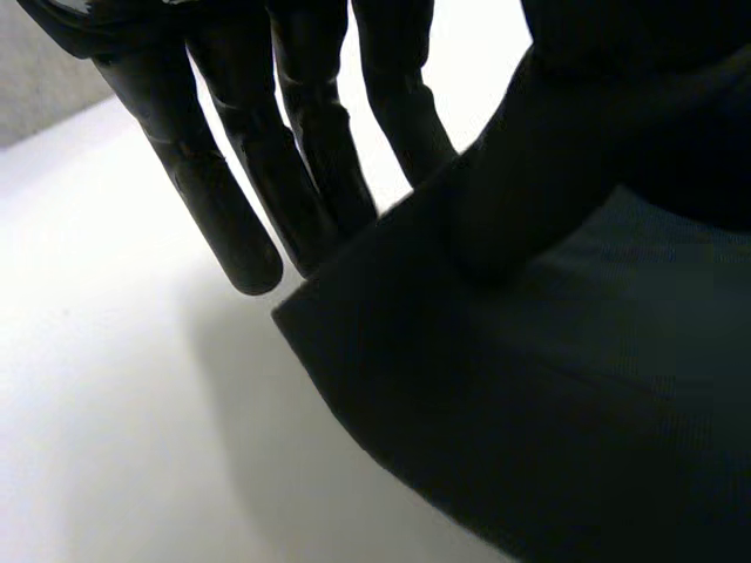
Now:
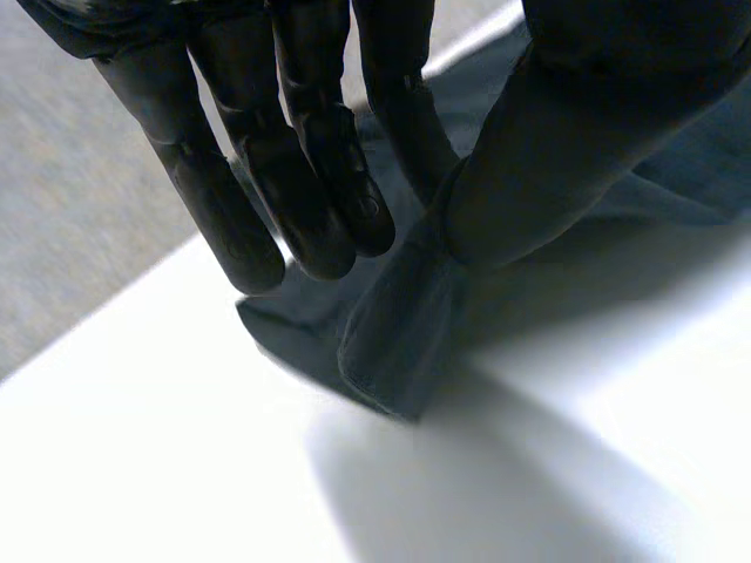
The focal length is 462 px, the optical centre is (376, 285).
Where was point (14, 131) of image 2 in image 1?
out of view
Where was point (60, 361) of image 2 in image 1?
out of view
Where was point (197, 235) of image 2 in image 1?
[61, 123]
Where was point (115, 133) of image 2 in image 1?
out of view
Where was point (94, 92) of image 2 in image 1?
out of view
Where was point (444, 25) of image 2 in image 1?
out of view
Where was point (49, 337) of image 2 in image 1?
out of view
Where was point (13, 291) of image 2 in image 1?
out of view
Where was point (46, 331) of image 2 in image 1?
out of view
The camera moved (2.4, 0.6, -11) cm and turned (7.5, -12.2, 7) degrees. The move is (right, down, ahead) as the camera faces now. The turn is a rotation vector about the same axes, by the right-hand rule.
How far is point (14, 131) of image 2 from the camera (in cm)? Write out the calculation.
In image 1: out of view, so can't triangulate
Estimated depth ≈ 54.6 cm
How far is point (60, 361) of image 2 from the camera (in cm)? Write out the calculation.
In image 1: out of view, so can't triangulate
Estimated depth ≈ 58.7 cm
